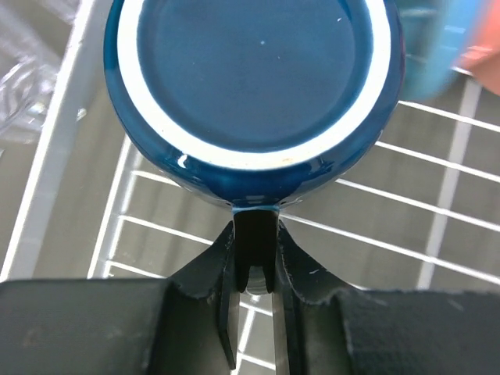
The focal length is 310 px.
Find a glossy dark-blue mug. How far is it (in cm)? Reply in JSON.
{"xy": [254, 99], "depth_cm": 7.6}
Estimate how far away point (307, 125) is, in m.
0.075
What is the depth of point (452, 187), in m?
0.207
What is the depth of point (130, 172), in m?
0.218
